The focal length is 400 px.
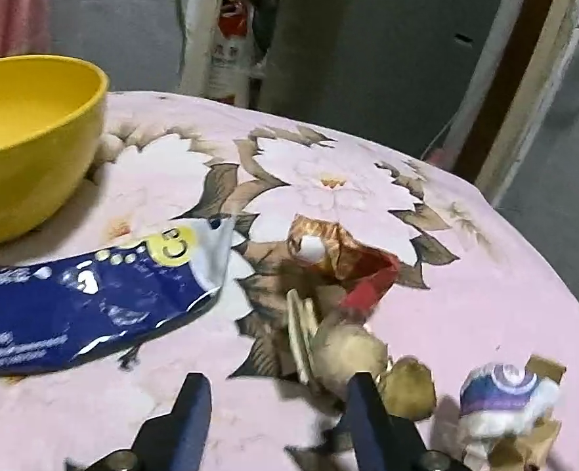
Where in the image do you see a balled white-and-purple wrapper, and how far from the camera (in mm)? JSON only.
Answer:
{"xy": [503, 397], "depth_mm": 117}

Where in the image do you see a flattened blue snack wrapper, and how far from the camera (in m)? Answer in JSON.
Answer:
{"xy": [63, 312], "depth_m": 0.132}

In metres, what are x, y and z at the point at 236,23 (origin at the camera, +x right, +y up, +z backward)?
(-0.180, 0.767, -1.303)

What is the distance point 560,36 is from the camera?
64.6 centimetres

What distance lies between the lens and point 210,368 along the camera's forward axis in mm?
146

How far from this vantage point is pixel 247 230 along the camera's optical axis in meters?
0.198

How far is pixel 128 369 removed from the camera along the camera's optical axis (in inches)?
5.32

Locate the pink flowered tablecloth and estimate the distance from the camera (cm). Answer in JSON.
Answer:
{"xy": [503, 259], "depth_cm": 22.9}

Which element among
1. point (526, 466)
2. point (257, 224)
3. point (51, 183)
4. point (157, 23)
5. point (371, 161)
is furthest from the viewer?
point (157, 23)

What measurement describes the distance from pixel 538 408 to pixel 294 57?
4.079ft

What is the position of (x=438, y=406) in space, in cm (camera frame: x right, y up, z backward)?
(6.2, -6.9, -14.7)

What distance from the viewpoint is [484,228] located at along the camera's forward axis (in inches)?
9.88

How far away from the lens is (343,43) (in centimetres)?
94.6

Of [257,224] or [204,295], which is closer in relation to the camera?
[204,295]

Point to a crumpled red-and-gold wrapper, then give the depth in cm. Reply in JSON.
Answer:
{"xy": [339, 253], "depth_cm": 16.0}

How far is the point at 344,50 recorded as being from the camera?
95.9 cm

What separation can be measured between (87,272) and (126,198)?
0.063 m

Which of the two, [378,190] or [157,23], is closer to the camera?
[378,190]

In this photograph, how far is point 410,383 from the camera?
0.448ft

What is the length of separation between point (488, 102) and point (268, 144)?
2.784ft

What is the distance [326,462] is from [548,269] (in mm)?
222
